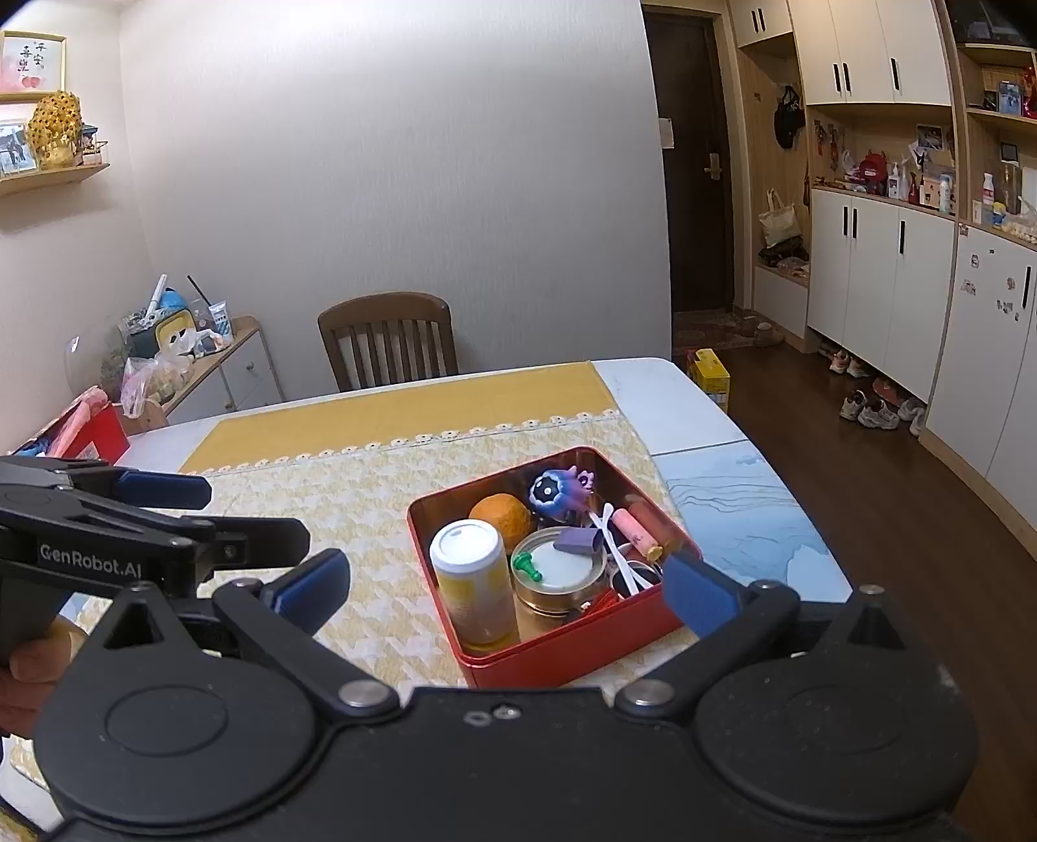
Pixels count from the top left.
[request] Check whether the width of the blue-purple round toy located at [559, 492] is under 1 inch. Yes or no?
[reply] No.
[request] Is the blue-purple round toy located at [559, 492] nearer to the camera than the red box located at [592, 641], or the other way round?
[reply] red box
